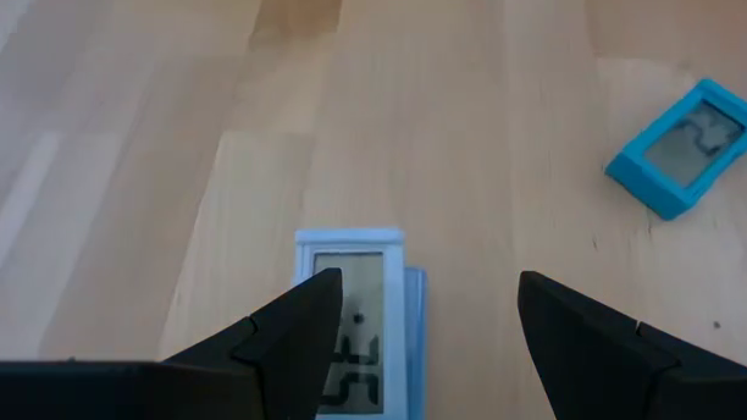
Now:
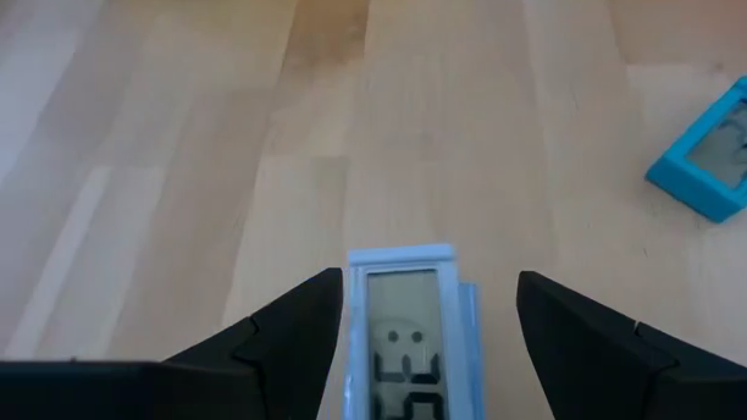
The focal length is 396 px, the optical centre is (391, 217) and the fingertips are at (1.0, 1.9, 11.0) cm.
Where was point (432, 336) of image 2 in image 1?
[374, 318]
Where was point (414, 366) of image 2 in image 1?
[353, 347]
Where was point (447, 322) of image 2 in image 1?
[389, 305]
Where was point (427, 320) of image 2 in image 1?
[370, 302]
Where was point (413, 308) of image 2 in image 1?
[357, 289]
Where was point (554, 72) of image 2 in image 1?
[526, 61]
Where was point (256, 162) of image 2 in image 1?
[218, 136]
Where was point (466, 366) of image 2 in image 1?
[405, 350]
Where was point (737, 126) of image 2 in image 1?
[696, 126]
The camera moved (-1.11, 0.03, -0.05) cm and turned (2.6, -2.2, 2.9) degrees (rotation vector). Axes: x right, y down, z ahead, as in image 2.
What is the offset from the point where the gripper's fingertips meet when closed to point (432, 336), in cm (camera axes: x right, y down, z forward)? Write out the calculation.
Match in image 1: (374, 318)
Lens distortion: small
Without the rotation = (374, 318) rotated by (-2.6, 2.2, -2.9) degrees = (395, 338)
Shift in x = 395 - 432 = -37 px
Pixels from centre = 395 - 391 = 4 px
Depth = (focal length × move right - pixels from centre × move ahead) / shift = (396 × (-1.11) - 4 × (-0.05)) / (-37) = (-439.56 - (-0.2)) / (-37) = -439.36 / (-37) = 11.9 cm
Right of the camera = (x - centre x) × depth / focal length = (432 - 391) × 11.9 / 396 = 1.2 cm
Down from the camera = (y - centre y) × depth / focal length = (336 - 217) × 11.9 / 396 = 3.6 cm
Offset = (right, down, depth) - fingertips = (1.2, 3.6, 11.9) - (1.0, 1.9, 11.0) = (0.2, 1.7, 0.9) cm
Would the fingertips close on that exact spot? no
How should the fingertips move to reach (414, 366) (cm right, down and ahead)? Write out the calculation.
Match in image 1: (353, 347)
Lens distortion: small
Without the rotation = (353, 347) rotated by (-2.6, 2.2, -2.9) degrees = (375, 368)
Shift in x = 375 - 414 = -39 px
Pixels from centre = 375 - 391 = -16 px
Depth = (focal length × move right - pixels from centre × move ahead) / shift = (396 × (-1.11) - (-16) × (-0.05)) / (-39) = (-439.56 - 0.8) / (-39) = -440.36 / (-39) = 11.3 cm
Right of the camera = (x - centre x) × depth / focal length = (414 - 391) × 11.3 / 396 = 0.7 cm
Down from the camera = (y - centre y) × depth / focal length = (366 - 217) × 11.3 / 396 = 4.3 cm
Offset = (right, down, depth) - fingertips = (0.7, 4.3, 11.3) - (1.0, 1.9, 11.0) = (-0.3, 2.4, 0.3) cm
Would the fingertips close on that exact spot? no
